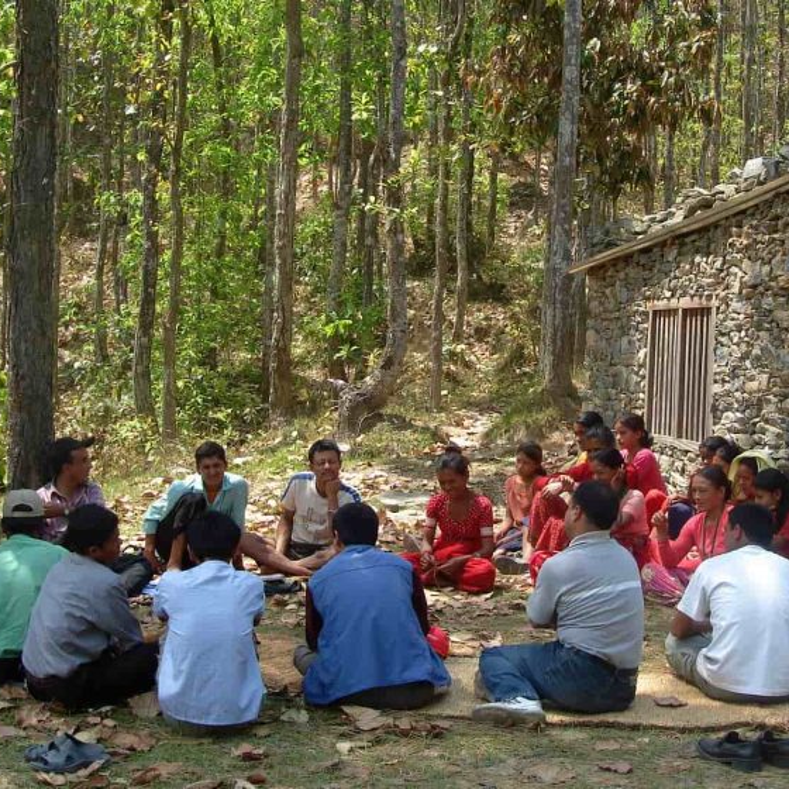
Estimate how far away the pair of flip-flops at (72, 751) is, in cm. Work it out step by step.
Opposite edges: (31, 767), (99, 743)
True span: about 28.6 cm
Span in pixels = sqrt((99 - 31)^2 + (767 - 743)^2) = 72 px
Focal length: about 1090 px
Depth = focal length * true span / span in pixels = 1090 * 28.6 / 72 = 433.0 cm
